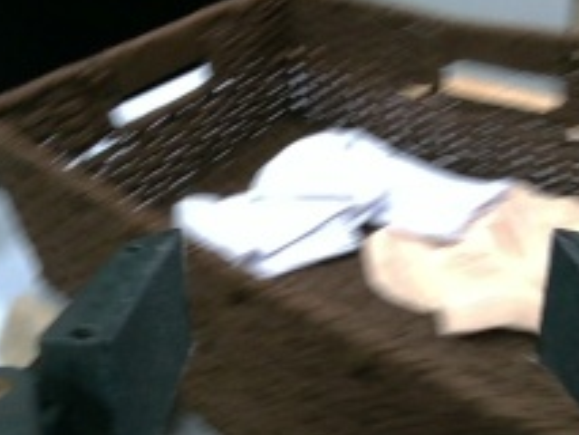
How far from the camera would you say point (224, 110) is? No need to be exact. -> 18 inches.
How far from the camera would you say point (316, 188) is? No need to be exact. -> 15 inches.
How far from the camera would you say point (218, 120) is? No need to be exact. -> 18 inches.
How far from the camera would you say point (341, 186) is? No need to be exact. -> 15 inches.
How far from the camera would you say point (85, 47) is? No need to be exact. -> 51 inches.
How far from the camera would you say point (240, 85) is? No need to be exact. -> 18 inches.
